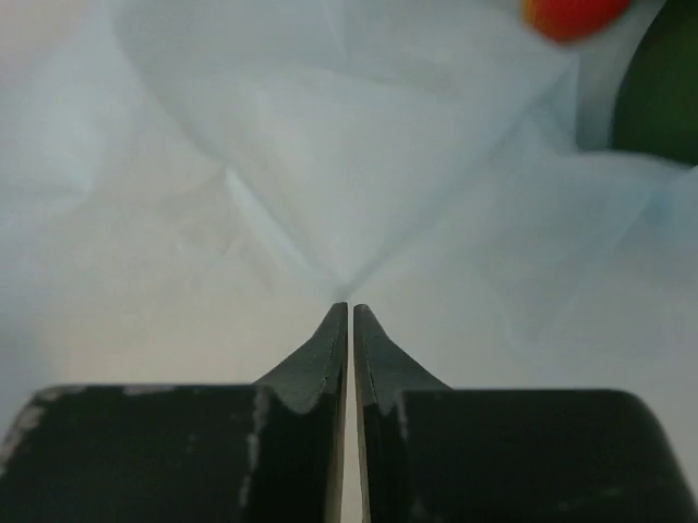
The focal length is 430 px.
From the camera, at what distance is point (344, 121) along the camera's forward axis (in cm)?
22.7

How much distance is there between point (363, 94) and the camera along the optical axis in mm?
225

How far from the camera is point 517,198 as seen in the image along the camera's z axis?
202 mm

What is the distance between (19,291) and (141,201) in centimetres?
12.1

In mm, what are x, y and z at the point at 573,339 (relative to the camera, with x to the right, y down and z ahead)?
(100, 38, 193)

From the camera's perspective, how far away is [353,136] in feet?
0.738

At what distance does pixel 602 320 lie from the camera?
189 mm

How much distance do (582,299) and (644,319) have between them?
2.5cm

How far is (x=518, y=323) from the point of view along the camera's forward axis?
0.664 ft

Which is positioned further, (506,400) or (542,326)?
(542,326)

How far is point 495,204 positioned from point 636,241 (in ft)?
0.201

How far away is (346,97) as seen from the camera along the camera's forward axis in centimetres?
22.8

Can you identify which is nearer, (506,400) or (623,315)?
(506,400)

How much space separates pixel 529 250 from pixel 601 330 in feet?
0.154

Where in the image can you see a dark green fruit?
(665, 93)

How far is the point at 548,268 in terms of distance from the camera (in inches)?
7.82

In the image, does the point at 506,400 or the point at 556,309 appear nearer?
the point at 506,400

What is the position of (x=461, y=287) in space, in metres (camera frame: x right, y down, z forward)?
(0.054, 0.015, 0.211)
